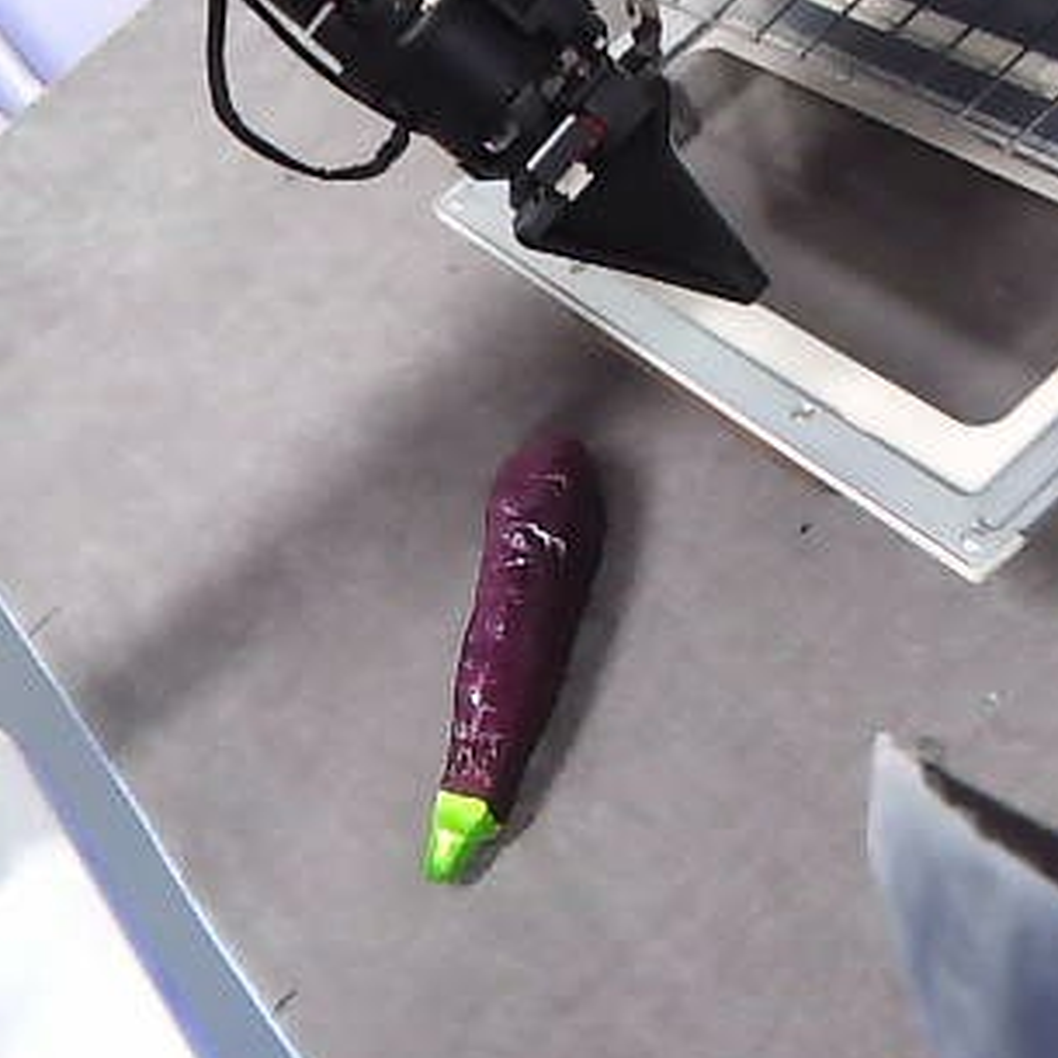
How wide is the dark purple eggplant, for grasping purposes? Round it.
4 centimeters
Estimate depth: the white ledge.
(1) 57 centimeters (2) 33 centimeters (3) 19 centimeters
1
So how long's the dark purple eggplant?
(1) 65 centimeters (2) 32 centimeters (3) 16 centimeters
3
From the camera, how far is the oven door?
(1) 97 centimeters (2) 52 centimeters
2
